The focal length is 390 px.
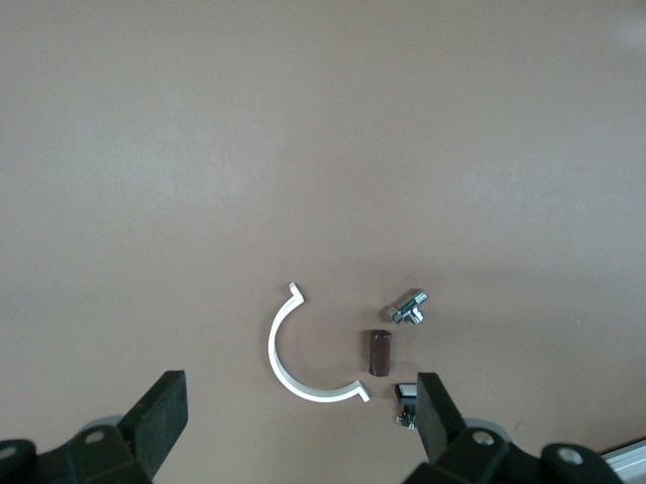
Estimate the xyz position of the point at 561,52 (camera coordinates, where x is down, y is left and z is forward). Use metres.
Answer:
(-0.275, -0.334, 0.550)

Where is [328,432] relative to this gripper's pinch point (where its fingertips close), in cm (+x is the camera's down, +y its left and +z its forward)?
(21.5, -1.4, 41.7)

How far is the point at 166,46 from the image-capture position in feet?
1.70

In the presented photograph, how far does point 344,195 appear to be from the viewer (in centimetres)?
55.0

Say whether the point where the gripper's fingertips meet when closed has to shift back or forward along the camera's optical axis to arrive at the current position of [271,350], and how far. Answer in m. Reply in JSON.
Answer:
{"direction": "forward", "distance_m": 0.379}

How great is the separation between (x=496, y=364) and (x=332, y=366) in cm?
24.8

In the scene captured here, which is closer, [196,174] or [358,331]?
[196,174]

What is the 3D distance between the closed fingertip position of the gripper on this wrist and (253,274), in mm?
400

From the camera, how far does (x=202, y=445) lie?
0.57 metres

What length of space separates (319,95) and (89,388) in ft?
1.73

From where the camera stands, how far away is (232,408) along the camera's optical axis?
56.9cm

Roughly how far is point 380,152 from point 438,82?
0.420ft

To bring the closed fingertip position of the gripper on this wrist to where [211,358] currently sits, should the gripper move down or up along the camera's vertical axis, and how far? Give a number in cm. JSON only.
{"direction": "down", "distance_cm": 9.9}

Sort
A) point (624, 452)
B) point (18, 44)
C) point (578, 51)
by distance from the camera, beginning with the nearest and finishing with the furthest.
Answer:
1. point (18, 44)
2. point (578, 51)
3. point (624, 452)

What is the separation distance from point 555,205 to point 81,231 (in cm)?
67.5

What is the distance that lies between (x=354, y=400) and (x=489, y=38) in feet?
1.81

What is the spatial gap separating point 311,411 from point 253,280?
8.39 inches

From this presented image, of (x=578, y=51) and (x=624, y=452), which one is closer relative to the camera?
(x=578, y=51)

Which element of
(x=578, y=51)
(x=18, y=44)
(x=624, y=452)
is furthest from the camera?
(x=624, y=452)

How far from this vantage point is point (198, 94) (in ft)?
1.72

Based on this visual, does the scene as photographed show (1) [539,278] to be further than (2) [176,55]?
Yes

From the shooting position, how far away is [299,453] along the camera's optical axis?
58.1cm

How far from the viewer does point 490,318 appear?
0.58 meters

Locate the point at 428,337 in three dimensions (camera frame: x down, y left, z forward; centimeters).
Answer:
(13.5, -15.1, 57.7)

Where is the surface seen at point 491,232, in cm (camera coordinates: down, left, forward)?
(-2.0, -24.0, 56.8)

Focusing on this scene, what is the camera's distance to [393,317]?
0.55m

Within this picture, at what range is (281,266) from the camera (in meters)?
0.55
